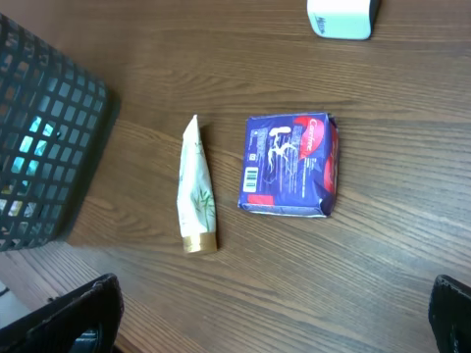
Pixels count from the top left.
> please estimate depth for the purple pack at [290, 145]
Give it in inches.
About 15.7 in from the camera.
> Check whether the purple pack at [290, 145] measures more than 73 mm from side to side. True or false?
True
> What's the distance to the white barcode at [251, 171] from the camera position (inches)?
Roughly 16.7 in from the viewpoint.
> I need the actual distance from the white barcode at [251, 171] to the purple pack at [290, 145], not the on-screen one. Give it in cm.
They're about 6.5 cm apart.
